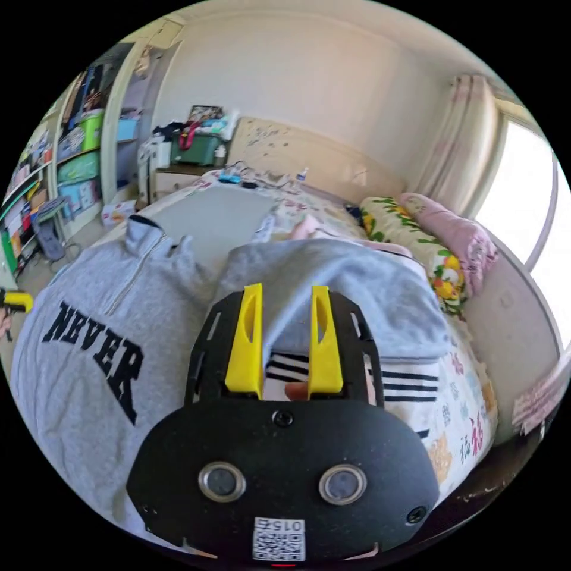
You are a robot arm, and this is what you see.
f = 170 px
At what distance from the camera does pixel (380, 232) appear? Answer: 1.23 m
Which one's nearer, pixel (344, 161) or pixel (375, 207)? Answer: pixel (375, 207)
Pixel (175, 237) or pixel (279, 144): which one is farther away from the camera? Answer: pixel (279, 144)
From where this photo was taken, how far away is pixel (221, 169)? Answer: 1.57 m
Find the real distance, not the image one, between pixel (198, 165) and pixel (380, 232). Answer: 2.29 m
